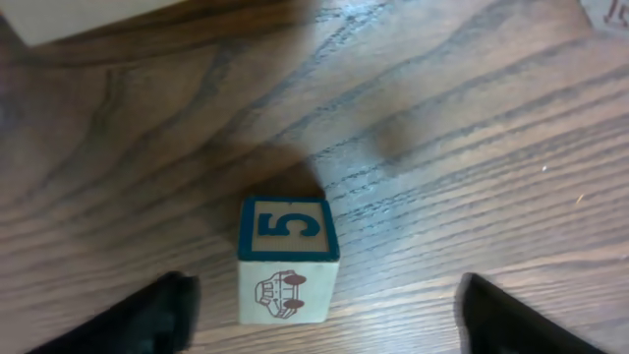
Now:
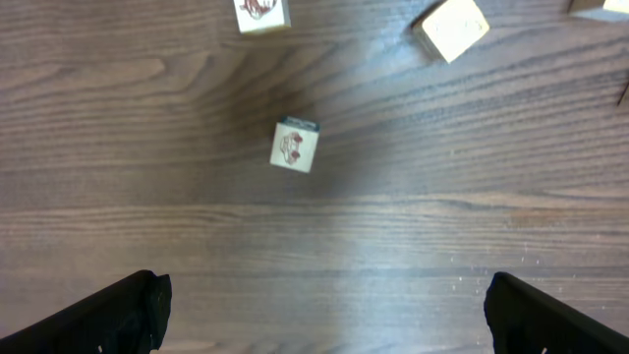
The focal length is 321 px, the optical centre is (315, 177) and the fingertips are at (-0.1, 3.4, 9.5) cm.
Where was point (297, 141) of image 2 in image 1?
[293, 283]
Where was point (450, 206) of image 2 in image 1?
[555, 270]
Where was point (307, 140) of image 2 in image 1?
[316, 277]
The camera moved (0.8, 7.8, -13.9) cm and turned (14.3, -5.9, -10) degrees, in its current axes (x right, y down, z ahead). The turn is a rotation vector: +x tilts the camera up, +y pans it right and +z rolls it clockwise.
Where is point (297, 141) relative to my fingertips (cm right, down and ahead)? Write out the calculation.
In image 1: (293, 283)
Lens distortion: small
With the camera's turn undone = (293, 283) rotated by (-14.3, 5.9, 10) degrees = (298, 377)
Disparity in y = 377 - 141 = 236 px
Pixels from centre = 377 - 177 = 200 px
Depth = (focal length × move down - pixels from centre × move ahead) / disparity = (321 × 7.8 - 200 × (-13.9)) / 236 = (2503.8 - (-2780)) / 236 = 5283.8 / 236 = 22.4 cm
Right of the camera = (x - centre x) × depth / focal length = (297 - 315) × 22.4 / 321 = -1.3 cm
Down from the camera = (y - centre y) × depth / focal length = (141 - 177) × 22.4 / 321 = -2.5 cm
Offset = (right, down, depth) - fingertips = (-1.3, -2.5, 22.4) - (-0.1, 3.4, 9.5) = (-1.2, -5.9, 12.9) cm
Between the fingers? no
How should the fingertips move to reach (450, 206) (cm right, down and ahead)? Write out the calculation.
In image 1: (555, 270)
Lens distortion: small
With the camera's turn undone = (555, 270) rotated by (-14.3, 5.9, 10) degrees = (618, 436)
Disparity in y = 436 - 206 = 230 px
Pixels from centre = 436 - 177 = 259 px
Depth = (focal length × move down - pixels from centre × move ahead) / disparity = (321 × 7.8 - 259 × (-13.9)) / 230 = (2503.8 - (-3600.1)) / 230 = 6103.9 / 230 = 26.5 cm
Right of the camera = (x - centre x) × depth / focal length = (450 - 315) × 26.5 / 321 = 11.1 cm
Down from the camera = (y - centre y) × depth / focal length = (206 - 177) × 26.5 / 321 = 2.4 cm
Offset = (right, down, depth) - fingertips = (11.1, 2.4, 26.5) - (-0.1, 3.4, 9.5) = (11.2, -1.0, 17.0) cm
Between the fingers? no
